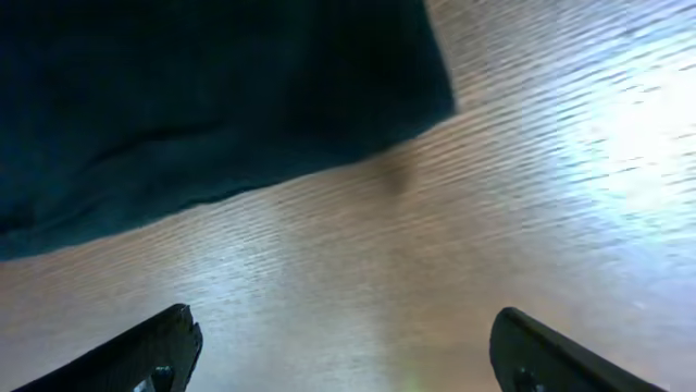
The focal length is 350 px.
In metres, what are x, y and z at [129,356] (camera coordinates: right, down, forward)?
(-0.041, 0.031, 0.067)

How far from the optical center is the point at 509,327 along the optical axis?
0.086 m

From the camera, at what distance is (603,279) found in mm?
133

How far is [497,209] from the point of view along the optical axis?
0.123 metres

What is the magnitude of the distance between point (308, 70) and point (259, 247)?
0.080 metres

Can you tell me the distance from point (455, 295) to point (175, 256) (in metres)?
0.128

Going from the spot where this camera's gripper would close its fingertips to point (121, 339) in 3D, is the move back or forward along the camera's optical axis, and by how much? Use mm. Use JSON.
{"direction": "back", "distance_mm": 24}

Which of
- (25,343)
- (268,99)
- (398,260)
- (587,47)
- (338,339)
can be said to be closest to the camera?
(587,47)

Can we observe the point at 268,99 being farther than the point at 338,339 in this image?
No

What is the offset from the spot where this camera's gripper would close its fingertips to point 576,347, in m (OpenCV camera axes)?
(0.045, -0.005, -0.027)

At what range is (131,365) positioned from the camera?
0.067 meters

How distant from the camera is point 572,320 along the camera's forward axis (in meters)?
0.148

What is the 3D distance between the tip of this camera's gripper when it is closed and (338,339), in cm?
9.5

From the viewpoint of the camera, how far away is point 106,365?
0.061 metres

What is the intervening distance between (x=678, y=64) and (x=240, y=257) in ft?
0.526

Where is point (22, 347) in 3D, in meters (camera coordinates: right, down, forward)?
(-0.228, 0.108, 0.248)

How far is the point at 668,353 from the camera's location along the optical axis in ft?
0.490

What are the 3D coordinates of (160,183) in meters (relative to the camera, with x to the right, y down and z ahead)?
(-0.073, -0.004, 0.138)

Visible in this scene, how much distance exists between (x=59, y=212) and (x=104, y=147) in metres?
0.051

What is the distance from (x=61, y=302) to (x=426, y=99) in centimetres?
23.2

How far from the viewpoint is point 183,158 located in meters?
0.130

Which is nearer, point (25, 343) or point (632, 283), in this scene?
point (632, 283)

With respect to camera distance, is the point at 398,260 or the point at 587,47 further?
the point at 398,260

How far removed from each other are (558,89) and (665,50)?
0.080 ft

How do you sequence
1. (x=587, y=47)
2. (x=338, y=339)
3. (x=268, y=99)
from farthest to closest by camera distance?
(x=338, y=339) > (x=268, y=99) > (x=587, y=47)

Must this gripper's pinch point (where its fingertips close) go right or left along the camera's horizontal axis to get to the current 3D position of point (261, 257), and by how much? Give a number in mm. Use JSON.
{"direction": "left", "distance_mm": 36}

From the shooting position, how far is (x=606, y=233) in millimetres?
121
